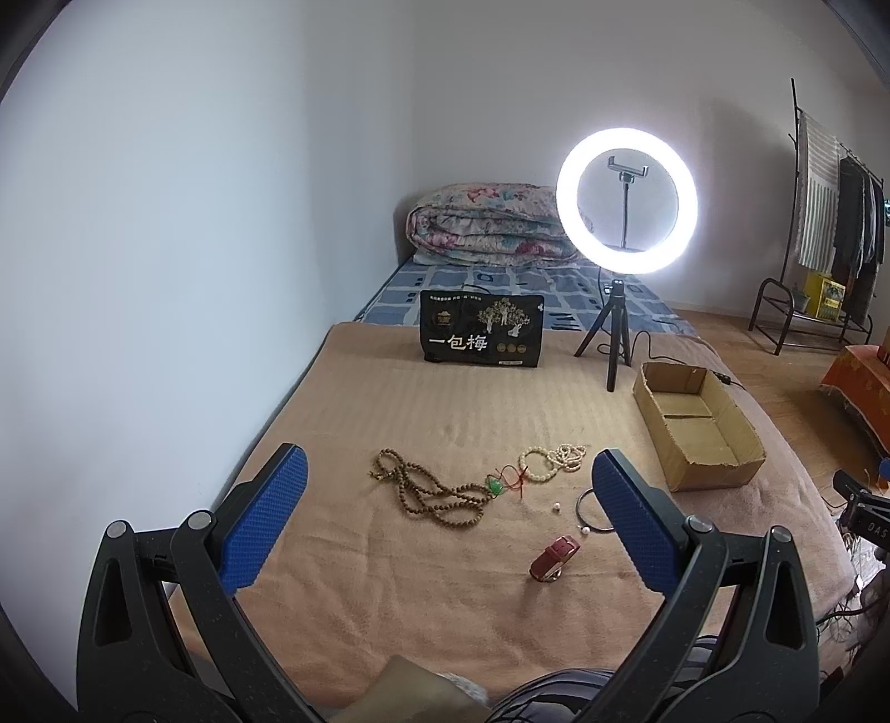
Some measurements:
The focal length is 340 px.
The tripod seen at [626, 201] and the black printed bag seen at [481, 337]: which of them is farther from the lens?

black printed bag

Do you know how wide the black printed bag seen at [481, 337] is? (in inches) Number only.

5.4

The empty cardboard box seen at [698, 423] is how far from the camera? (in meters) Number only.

0.477

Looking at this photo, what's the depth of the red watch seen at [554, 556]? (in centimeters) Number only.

27.7

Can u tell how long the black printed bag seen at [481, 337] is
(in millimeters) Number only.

238

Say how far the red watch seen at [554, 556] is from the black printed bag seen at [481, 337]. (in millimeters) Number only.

442

